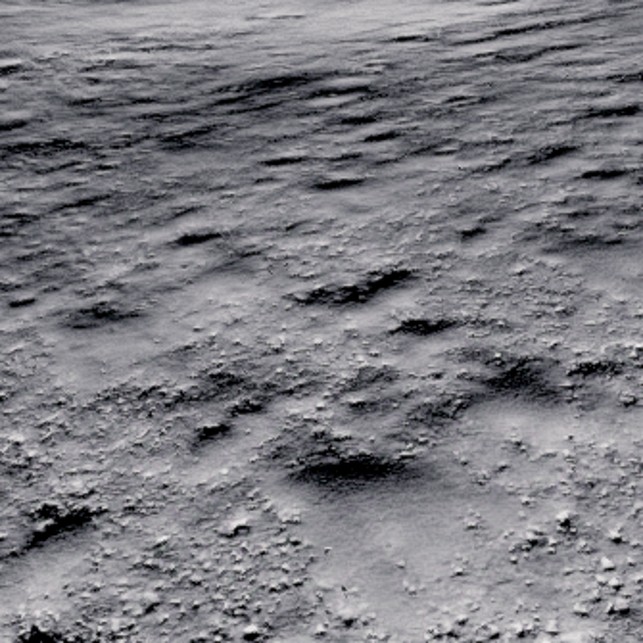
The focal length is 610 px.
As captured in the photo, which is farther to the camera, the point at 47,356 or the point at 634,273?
the point at 47,356

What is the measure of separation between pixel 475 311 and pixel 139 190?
22.4 ft

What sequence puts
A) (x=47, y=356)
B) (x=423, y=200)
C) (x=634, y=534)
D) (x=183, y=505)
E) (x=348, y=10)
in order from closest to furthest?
1. (x=634, y=534)
2. (x=183, y=505)
3. (x=47, y=356)
4. (x=423, y=200)
5. (x=348, y=10)

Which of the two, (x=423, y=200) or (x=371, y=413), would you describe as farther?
(x=423, y=200)

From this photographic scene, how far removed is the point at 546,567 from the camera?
3877 millimetres

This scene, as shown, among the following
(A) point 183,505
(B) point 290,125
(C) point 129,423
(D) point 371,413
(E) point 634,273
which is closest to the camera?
(A) point 183,505

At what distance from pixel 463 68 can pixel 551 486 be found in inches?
465

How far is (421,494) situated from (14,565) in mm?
3100

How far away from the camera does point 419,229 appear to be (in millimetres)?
7943

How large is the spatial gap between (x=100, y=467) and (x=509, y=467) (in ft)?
11.4

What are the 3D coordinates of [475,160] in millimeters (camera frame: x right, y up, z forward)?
(2433, 2516, 9446)

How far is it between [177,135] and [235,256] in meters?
5.83

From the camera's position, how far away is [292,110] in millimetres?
13168

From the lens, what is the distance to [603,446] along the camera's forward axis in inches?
180

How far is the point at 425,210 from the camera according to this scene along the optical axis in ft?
27.4

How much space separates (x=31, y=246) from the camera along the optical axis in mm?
9673

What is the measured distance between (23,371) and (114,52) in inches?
658

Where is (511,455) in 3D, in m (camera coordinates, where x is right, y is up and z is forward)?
(1.50, -1.05, 4.67)

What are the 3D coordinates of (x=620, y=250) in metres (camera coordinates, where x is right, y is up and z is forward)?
(3.42, 0.80, 6.70)

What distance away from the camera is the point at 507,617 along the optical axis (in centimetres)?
367

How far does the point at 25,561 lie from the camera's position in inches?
190

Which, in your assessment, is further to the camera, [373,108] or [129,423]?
[373,108]

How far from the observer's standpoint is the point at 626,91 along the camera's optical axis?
10793 millimetres
